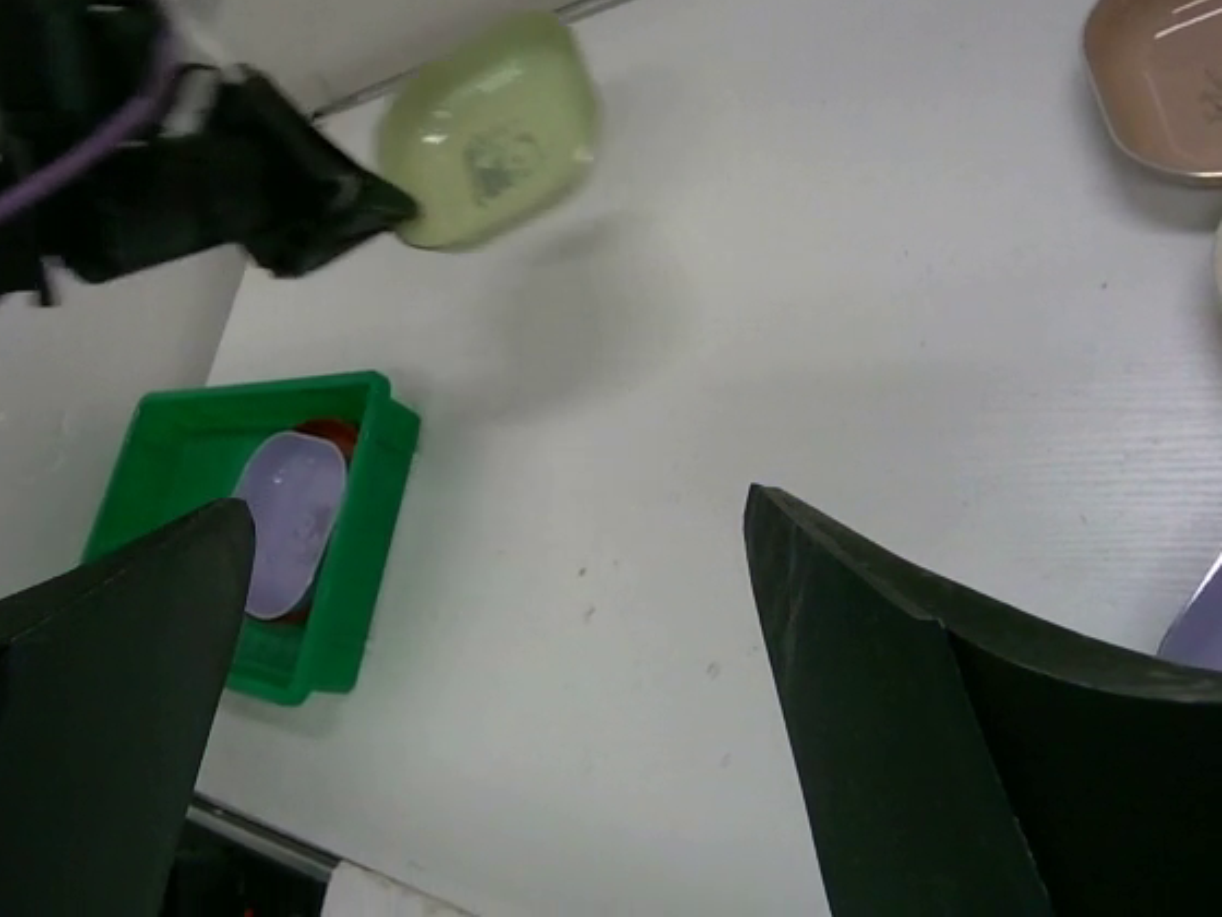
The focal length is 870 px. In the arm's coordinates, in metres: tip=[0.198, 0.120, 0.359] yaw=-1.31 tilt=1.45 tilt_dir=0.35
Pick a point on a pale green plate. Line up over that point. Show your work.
Pale green plate: pixel (487, 136)
Where the gripper would land: (968, 752)
Error right in the image ≈ -0.152 m
Error up in the image ≈ 0.353 m
Image right, in the arm's axes = (cos(yaw), sin(yaw)) = (cos(-1.31), sin(-1.31)) = (0.258, -0.966)
Image up, in the arm's axes = (-sin(yaw), cos(yaw)) = (0.966, 0.258)
Move = error right × image right + error up × image up = -0.152 × (0.258, -0.966) + 0.353 × (0.966, 0.258) = (0.302, 0.238) m
Goal = tip + move = (0.198, 0.120) + (0.302, 0.238) = (0.500, 0.358) m
Length of the move = √(0.302² + 0.238²) = 0.385 m
Lined up before the move (within 0.02 m)? 0.385 ≥ 0.02, so no
